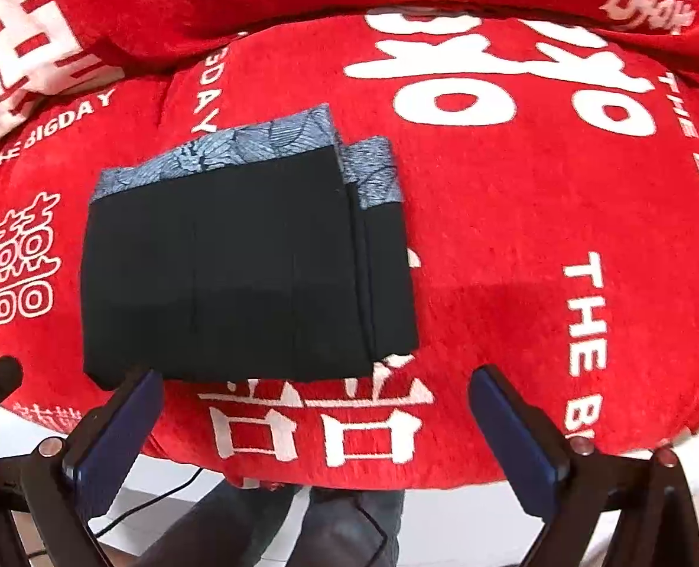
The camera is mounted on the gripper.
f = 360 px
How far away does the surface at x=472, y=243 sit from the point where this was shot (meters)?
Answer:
0.292 m
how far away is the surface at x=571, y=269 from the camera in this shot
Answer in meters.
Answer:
0.277 m
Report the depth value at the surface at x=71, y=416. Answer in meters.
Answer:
0.354 m
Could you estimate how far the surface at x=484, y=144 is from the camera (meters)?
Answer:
0.301 m
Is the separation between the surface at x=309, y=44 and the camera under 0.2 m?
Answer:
no
